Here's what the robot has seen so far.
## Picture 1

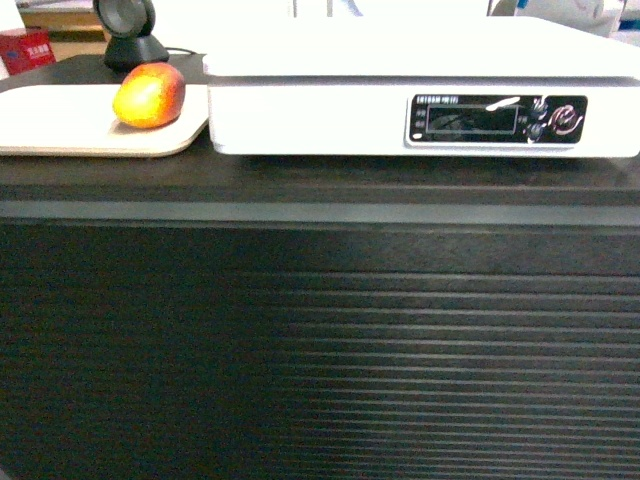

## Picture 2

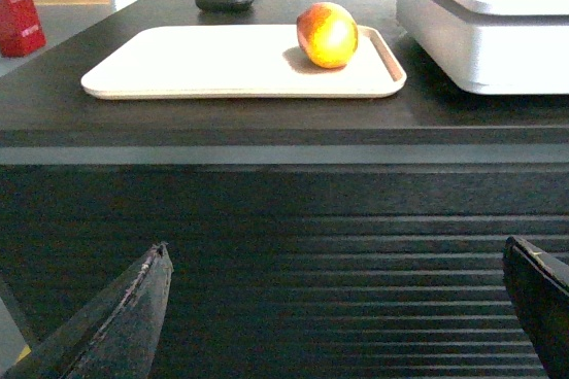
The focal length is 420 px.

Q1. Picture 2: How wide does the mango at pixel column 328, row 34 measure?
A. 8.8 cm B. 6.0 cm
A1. B.

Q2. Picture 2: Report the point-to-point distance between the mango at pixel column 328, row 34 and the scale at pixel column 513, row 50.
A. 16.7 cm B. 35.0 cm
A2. A.

